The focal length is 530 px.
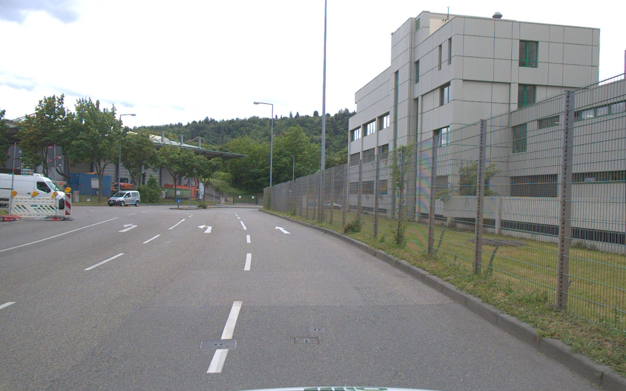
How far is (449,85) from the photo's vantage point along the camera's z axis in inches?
1789

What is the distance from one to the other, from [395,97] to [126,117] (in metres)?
35.6

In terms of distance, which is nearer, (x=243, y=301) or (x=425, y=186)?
(x=243, y=301)

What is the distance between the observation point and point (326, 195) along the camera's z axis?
2514 centimetres

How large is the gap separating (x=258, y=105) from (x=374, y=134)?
1701 cm

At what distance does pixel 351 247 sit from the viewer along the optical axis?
51.8ft

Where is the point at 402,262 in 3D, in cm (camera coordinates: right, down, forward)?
(177, 140, 1105)

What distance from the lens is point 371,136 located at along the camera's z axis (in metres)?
68.8

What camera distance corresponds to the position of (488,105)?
4415 cm

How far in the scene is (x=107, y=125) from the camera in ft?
206

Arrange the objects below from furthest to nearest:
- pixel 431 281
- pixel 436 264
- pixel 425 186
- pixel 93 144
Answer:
pixel 93 144, pixel 425 186, pixel 436 264, pixel 431 281

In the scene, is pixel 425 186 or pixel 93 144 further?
pixel 93 144

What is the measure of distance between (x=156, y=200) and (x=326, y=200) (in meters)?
59.1

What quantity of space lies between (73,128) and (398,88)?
130 feet

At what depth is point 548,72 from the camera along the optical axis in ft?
147

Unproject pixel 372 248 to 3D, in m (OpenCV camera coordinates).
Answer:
(1.45, 1.43, 13.92)

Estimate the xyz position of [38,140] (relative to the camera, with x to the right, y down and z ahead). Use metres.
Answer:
(-33.67, -5.96, 63.46)

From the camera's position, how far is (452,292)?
317 inches

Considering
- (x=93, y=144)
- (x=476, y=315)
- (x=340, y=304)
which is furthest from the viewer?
(x=93, y=144)

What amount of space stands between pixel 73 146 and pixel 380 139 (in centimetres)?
3624

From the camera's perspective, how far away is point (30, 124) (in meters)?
62.9

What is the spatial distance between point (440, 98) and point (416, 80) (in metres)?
6.69

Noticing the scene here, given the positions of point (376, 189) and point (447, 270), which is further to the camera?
point (376, 189)
